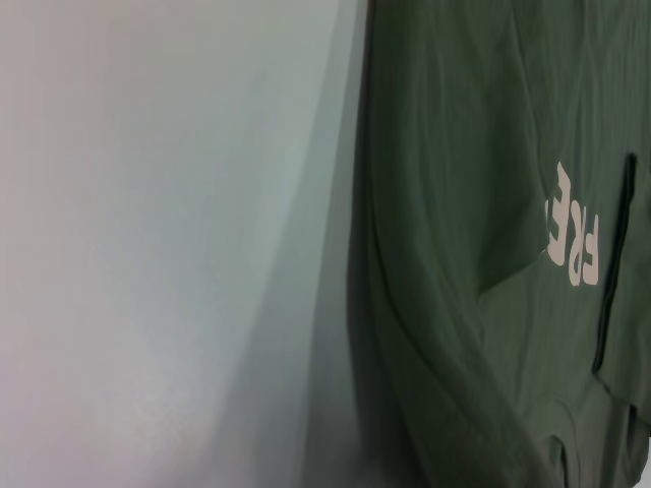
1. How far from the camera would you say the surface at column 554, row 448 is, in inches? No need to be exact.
13 inches
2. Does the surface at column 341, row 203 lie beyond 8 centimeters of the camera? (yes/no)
yes
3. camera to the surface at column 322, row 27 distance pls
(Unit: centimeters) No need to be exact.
16 centimeters
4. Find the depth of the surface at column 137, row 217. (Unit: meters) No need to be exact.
0.12 meters
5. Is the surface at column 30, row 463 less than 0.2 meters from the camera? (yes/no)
yes
